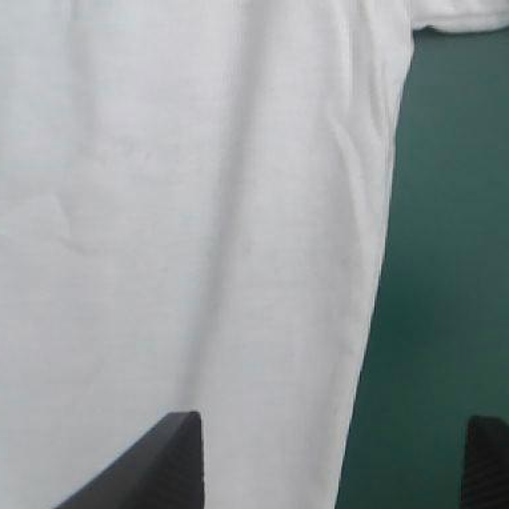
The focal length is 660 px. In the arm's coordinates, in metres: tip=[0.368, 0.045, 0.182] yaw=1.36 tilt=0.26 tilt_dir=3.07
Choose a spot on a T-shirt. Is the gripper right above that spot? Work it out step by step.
T-shirt: pixel (101, 200)
Going straight down, the gripper lands at: (339, 354)
Error right in the picture ≈ -0.079 m
Error up in the picture ≈ 0.049 m
Picture right, in the arm's axes = (cos(yaw), sin(yaw)) = (cos(1.36), sin(1.36)) = (0.209, 0.978)
Picture up, in the arm's axes = (-sin(yaw), cos(yaw)) = (-0.978, 0.209)
Move = error right · picture right + error up · picture up = -0.079 · (0.209, 0.978) + 0.049 · (-0.978, 0.209) = (-0.064, -0.067) m
Target = tip + move = (0.368, 0.045) + (-0.064, -0.067) = (0.304, -0.022) m
Length of the move = √((-0.064)² + (-0.067)²) = 0.093 m
Lined up (within 0.02 m)? 0.093 ≥ 0.02, so no
